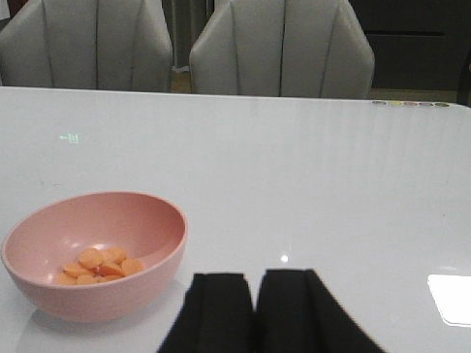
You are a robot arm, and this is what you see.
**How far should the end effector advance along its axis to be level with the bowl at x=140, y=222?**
11.2 inches

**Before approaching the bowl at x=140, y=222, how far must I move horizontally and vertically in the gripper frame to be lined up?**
left by 3.8 inches, down by 4.5 inches

